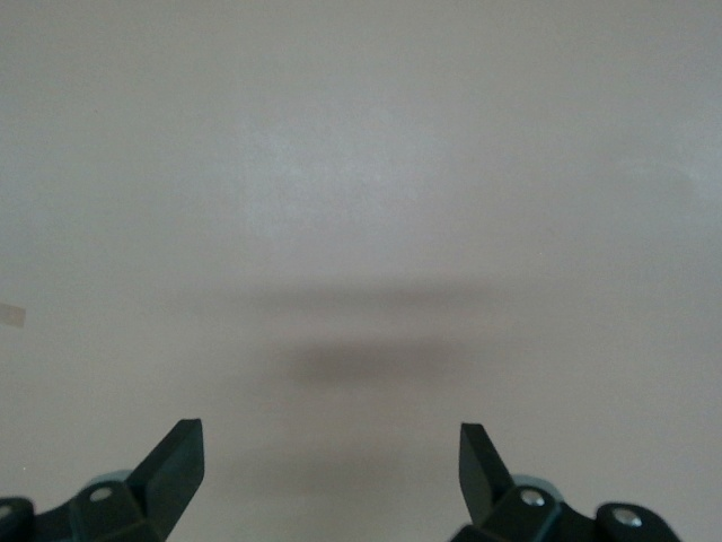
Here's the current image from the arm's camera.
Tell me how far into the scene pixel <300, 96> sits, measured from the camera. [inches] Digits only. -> 19.6
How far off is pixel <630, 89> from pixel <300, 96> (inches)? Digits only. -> 15.3
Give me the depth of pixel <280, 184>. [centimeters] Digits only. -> 50.8
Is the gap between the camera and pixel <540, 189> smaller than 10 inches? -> No
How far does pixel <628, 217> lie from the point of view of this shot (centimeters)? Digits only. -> 52.9
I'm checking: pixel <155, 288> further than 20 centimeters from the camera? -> Yes
